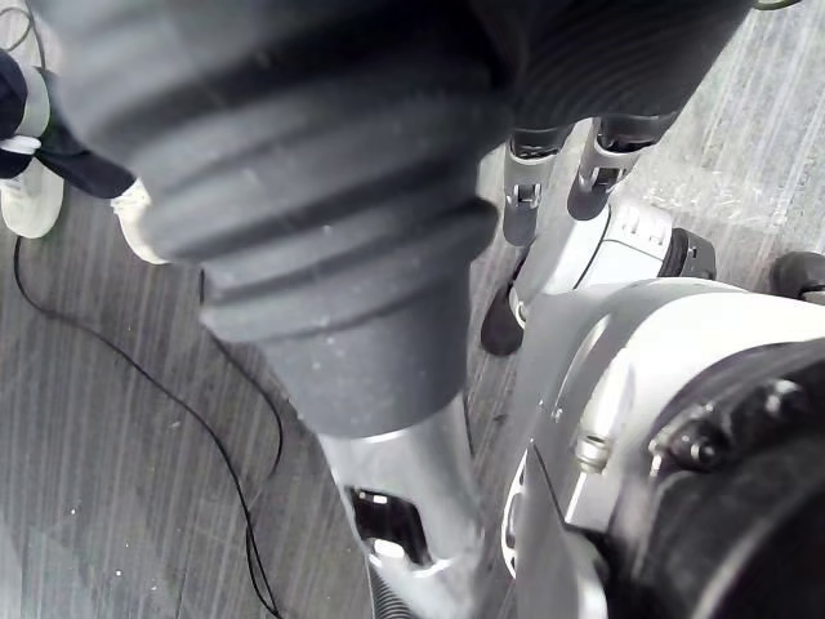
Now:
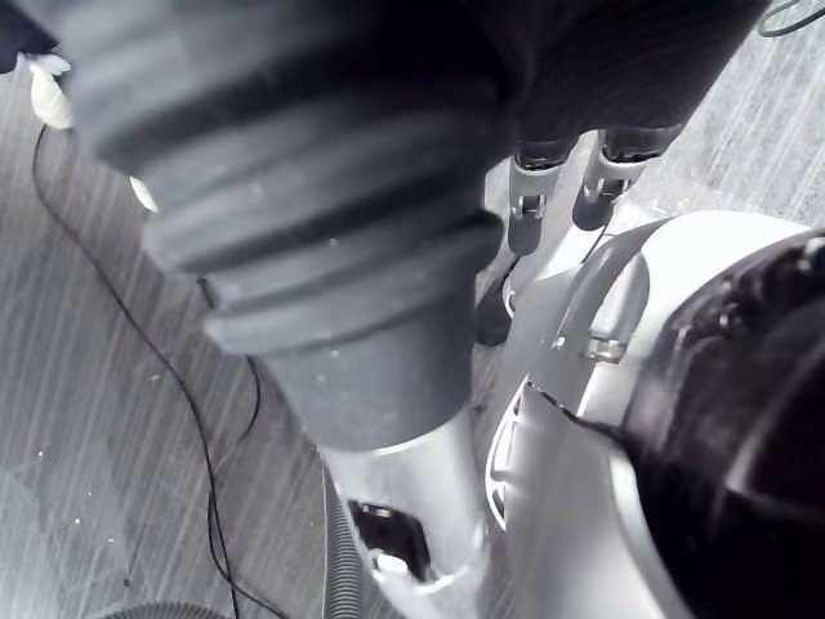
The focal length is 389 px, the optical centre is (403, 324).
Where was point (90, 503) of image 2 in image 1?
[129, 554]
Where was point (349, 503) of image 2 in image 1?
on the gripper
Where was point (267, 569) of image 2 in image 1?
[311, 599]
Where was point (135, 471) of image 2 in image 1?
[168, 518]
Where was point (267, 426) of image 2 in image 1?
[292, 459]
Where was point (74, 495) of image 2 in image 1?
[111, 548]
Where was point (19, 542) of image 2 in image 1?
[64, 599]
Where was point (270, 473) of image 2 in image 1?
[301, 505]
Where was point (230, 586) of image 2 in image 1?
[276, 618]
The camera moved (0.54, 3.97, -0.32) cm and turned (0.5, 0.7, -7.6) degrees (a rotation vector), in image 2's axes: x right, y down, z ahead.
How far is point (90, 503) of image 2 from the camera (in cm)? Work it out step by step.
Same point in image 1: (129, 554)
Lens distortion: small
Without the rotation = (129, 554) rotated by (-0.5, -0.7, 7.6) degrees = (92, 522)
Disparity in y = 522 − 503 = 19 px
Pixels from centre = 522 − 324 = 198 px
Depth = (focal length × move down − pixels from centre × move ahead) ÷ disparity = (389 × 3.97 − 198 × (-0.32)) ÷ 19 = (1544.33 − (-63.36)) ÷ 19 = 1607.69 ÷ 19 = 84.6 cm
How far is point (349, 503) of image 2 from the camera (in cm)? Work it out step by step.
Same point in image 1: it moves with the camera, so can't triangulate
Estimated depth ≈ 7.8 cm
